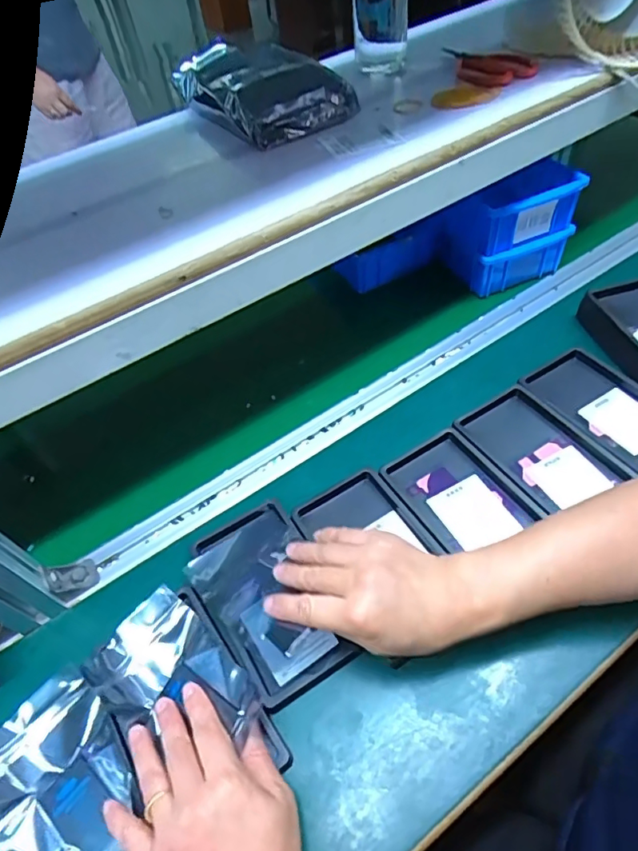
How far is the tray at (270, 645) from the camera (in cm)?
43.3
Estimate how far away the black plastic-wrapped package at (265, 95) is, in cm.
53.1
